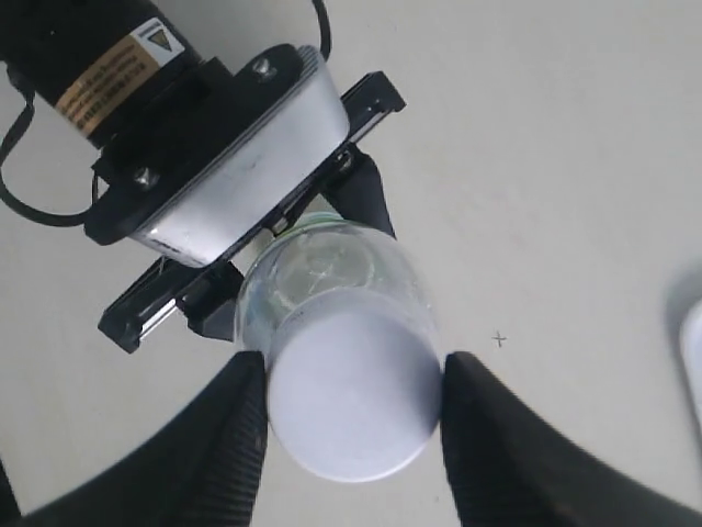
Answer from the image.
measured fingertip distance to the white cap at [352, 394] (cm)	2.3
